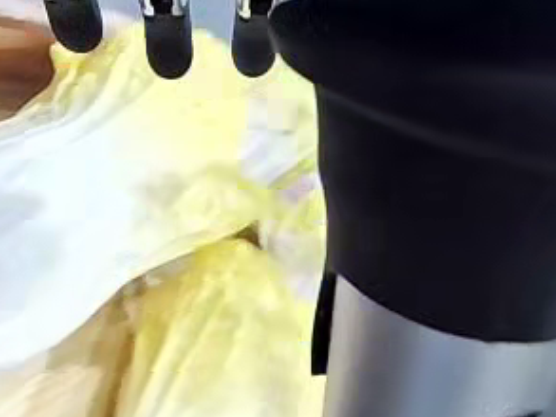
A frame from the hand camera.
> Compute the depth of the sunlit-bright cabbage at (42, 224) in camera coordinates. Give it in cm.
~17.8 cm
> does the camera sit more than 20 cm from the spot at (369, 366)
No
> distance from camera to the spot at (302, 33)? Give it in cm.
~6.4 cm
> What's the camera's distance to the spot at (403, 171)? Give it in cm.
~6.0 cm
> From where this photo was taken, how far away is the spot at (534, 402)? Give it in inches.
~3.3 in
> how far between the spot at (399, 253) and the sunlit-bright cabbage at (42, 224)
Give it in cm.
~14.3 cm
